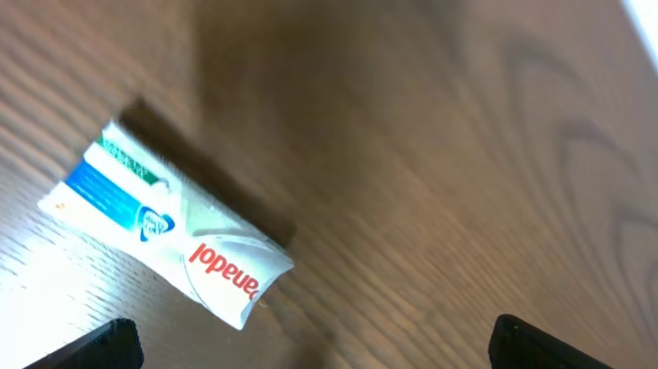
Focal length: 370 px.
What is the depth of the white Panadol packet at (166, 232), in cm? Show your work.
Physical span ≈ 11.0 cm
Edge pixels: (78, 165), (256, 300)
Apparent span = sqrt((256 - 78)^2 + (300 - 165)^2) = 223 px
Depth = focal length * physical span / apparent span = 370 * 11.0 / 223 = 18.3 cm
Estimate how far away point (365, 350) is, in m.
0.277
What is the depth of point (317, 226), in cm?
24.1
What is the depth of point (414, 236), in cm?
26.6
